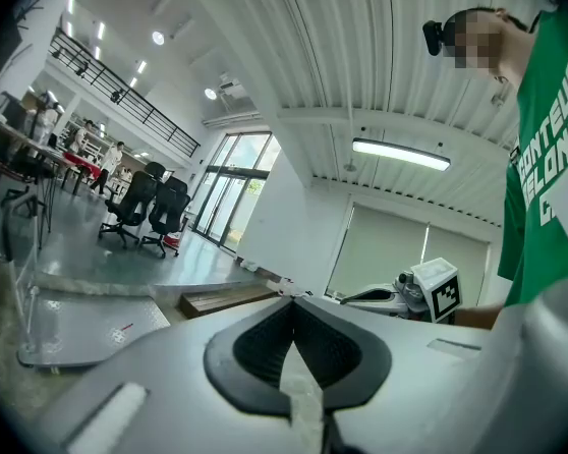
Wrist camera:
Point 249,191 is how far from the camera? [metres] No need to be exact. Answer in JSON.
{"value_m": 4.8}
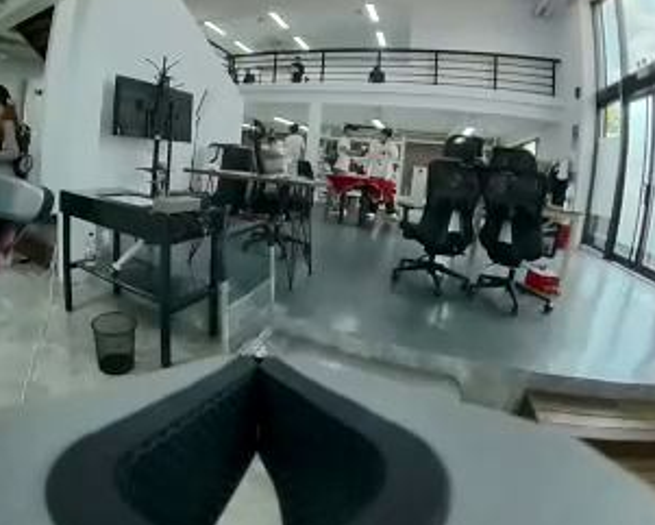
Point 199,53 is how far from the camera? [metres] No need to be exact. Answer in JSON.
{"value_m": 3.9}
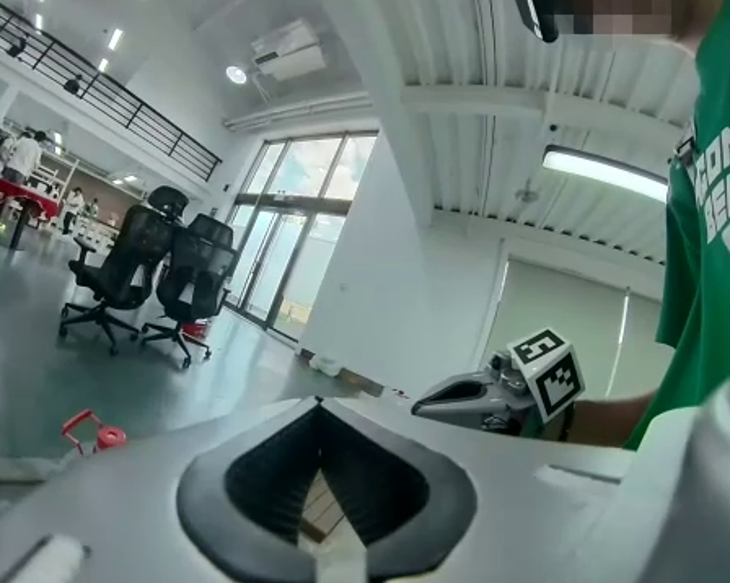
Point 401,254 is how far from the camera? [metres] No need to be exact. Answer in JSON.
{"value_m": 3.5}
